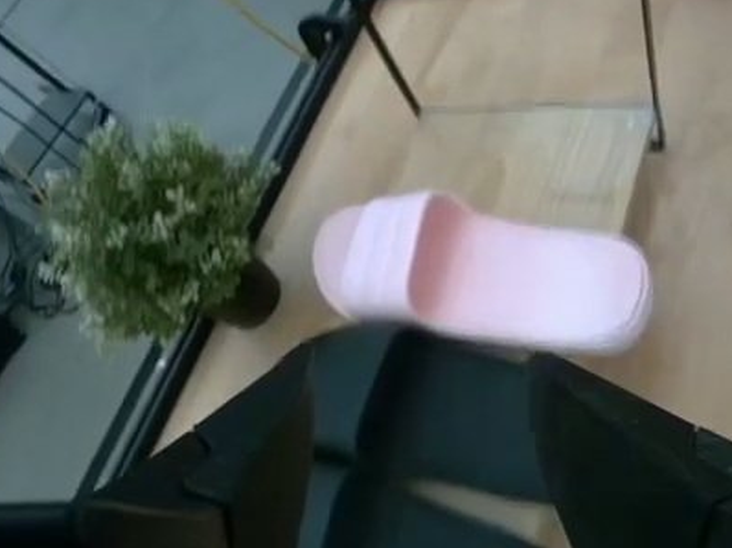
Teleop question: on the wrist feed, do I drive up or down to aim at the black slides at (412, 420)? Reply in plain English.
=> For the fingers to point right at the black slides at (412, 420), the wrist-cam view says move down.
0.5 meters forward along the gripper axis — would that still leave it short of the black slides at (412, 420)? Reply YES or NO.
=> NO
